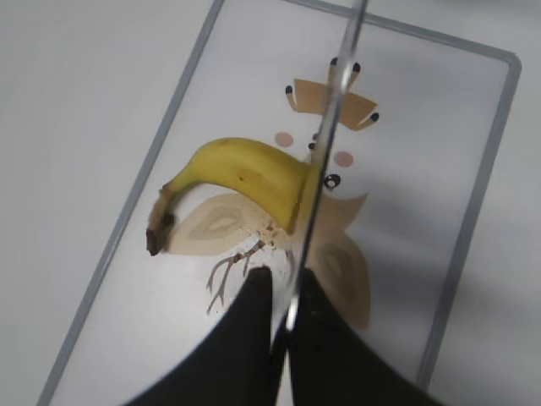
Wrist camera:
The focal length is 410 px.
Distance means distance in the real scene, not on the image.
(1) Compute the norm of the vector from pixel (223, 325) to pixel (114, 342). Roughly is fine.
Solution: 0.22 meters
(2) What's farther from the viewpoint: pixel (223, 325) or pixel (114, 342)?
Solution: pixel (114, 342)
(3) Estimate, in the real 3D scene, the distance from pixel (105, 290) to pixel (467, 156). Roughly is fine.
Solution: 0.26 meters
(4) From the camera, how far is pixel (117, 114)? Roughly is fine.
Solution: 0.30 meters
(5) distance from camera to pixel (467, 156)? Roughly is fine.
Solution: 0.28 meters
(6) I want to know how far pixel (184, 288) is from the camera. Roughly is fine.
Solution: 0.27 meters
(7) Depth to pixel (105, 290), please. Roughly is fine.
Solution: 0.28 meters
(8) What's the z-distance of pixel (236, 21) from the camera? Roughly is fine.
Solution: 0.31 meters
